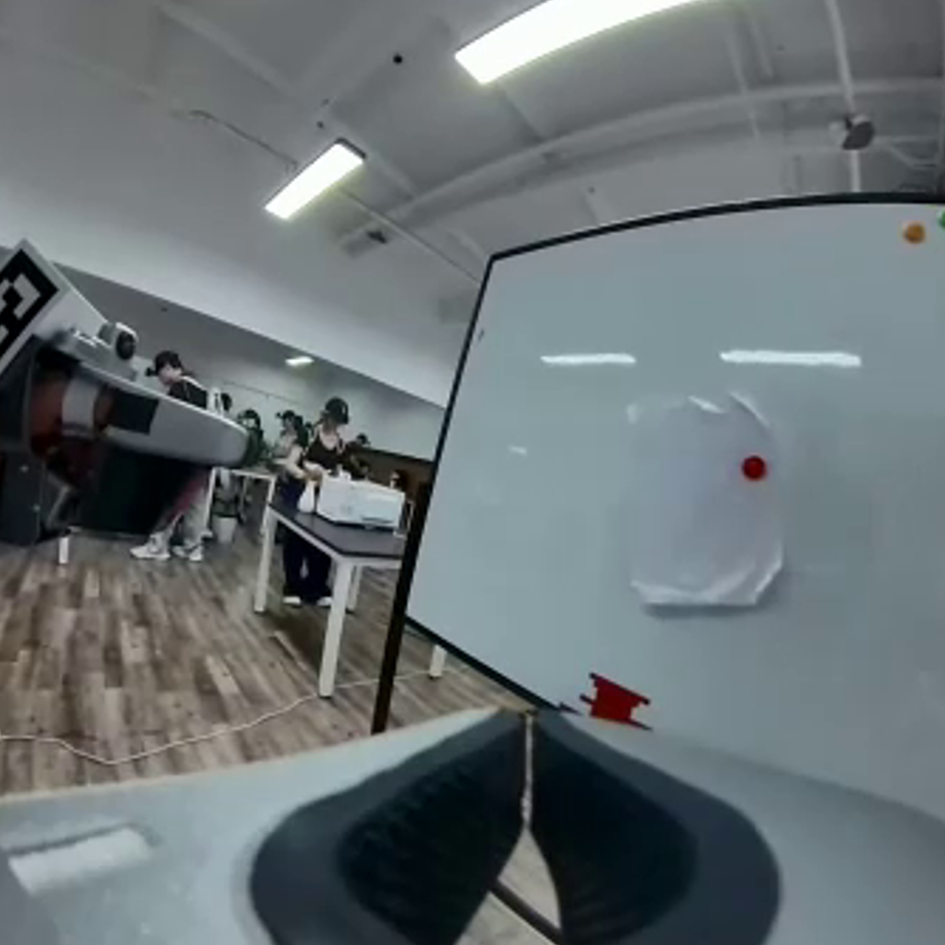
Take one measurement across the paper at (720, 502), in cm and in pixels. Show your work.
True size ≈ 23.4 cm
Edge pixels: (621, 502), (782, 502)
Apparent size = 782 - 621 = 161 px
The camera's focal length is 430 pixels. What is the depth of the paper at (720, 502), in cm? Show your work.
Depth = focal length × true size / apparent size = 430 × 23.4 / 161 = 62.5 cm
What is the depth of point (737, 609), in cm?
53.1
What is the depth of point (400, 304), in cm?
487.7
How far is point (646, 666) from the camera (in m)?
0.599
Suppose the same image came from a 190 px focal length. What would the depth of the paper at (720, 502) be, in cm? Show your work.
Depth = focal length × true size / apparent size = 190 × 23.4 / 161 = 27.6 cm
